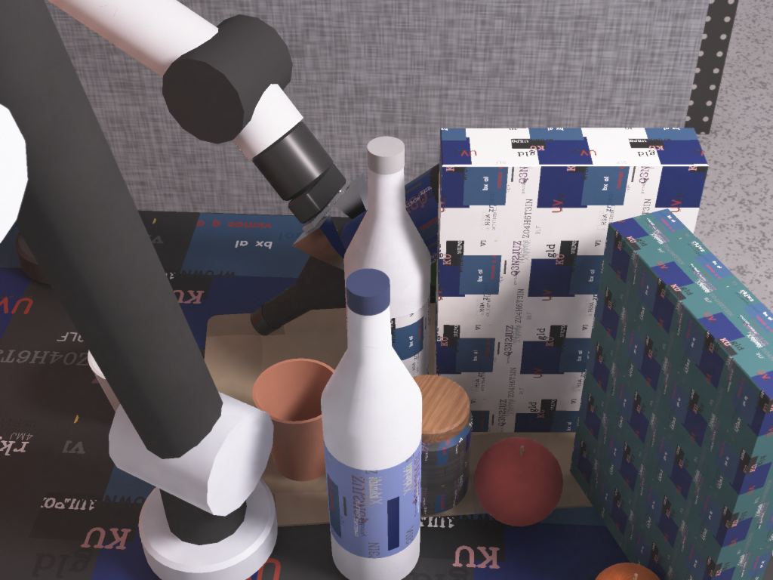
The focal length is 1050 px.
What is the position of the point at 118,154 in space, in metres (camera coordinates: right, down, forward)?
(-0.369, -0.187, 1.447)

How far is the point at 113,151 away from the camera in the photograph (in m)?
1.44

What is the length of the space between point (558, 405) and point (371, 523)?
0.25 metres

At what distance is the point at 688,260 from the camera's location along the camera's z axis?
0.75m

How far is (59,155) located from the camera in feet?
1.82

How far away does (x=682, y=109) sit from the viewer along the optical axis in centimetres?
134.2

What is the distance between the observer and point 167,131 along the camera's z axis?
1417 millimetres

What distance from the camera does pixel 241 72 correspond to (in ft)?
3.05

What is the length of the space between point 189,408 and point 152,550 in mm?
181

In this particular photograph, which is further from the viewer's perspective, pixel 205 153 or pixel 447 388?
pixel 205 153

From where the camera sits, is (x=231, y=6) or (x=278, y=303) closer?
(x=278, y=303)

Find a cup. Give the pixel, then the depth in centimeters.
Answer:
[295, 402], 98.0 centimeters

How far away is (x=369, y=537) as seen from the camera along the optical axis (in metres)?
0.83

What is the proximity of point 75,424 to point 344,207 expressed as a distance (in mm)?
339

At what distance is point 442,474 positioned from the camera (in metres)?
0.90

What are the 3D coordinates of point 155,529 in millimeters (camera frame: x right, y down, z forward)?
(-194, 201, 884)

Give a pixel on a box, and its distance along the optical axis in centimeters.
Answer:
(540, 255), 86.6 centimeters

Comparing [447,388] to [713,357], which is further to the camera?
[447,388]

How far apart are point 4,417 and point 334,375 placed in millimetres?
434
